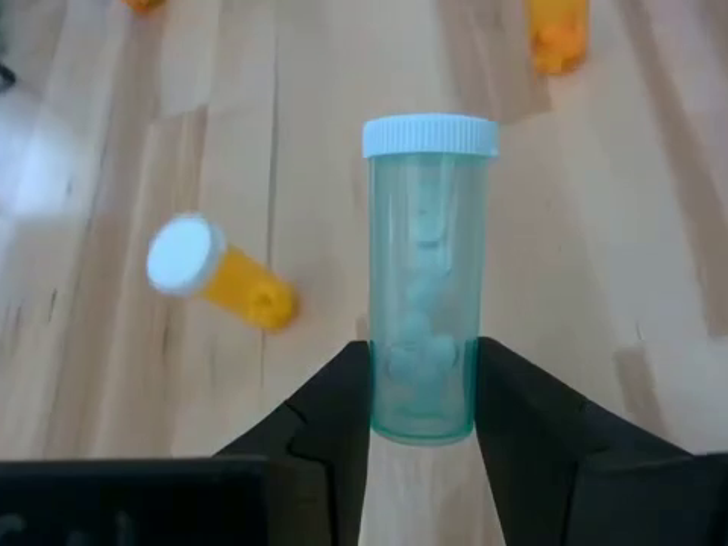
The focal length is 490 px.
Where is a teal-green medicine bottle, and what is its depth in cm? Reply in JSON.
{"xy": [429, 150], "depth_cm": 8.5}
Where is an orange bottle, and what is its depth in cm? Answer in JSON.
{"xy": [200, 267], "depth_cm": 15.6}
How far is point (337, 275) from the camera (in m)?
0.210
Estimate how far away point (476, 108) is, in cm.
21.3
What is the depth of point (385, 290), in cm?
9.7
